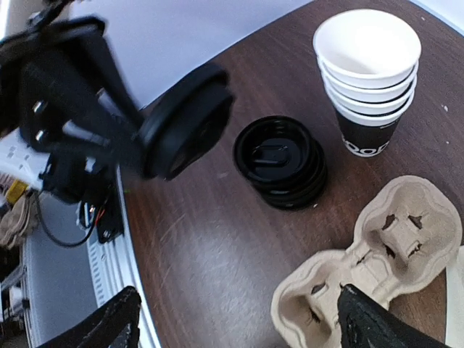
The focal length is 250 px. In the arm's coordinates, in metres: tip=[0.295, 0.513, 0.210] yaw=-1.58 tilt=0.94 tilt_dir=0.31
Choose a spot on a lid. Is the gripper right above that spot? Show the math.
Lid: pixel (274, 148)
Where the gripper would land: (303, 289)
Offset right in the picture: about -0.014 m
Offset up in the picture: about 0.157 m
Picture right, in the arm's axes = (cos(yaw), sin(yaw)) = (cos(-1.58), sin(-1.58)) = (-0.009, -1.000)
Picture up, in the arm's axes = (-sin(yaw), cos(yaw)) = (1.000, -0.009)
Move = offset right * picture right + offset up * picture up = -0.014 * (-0.009, -1.000) + 0.157 * (1.000, -0.009) = (0.157, 0.013) m
Goal = tip + move = (0.295, 0.513) + (0.157, 0.013) = (0.452, 0.526) m
Length of the move = sqrt(0.157^2 + 0.013^2) = 0.158 m
Lined up (within 0.02 m)? 0.158 >= 0.02, so no
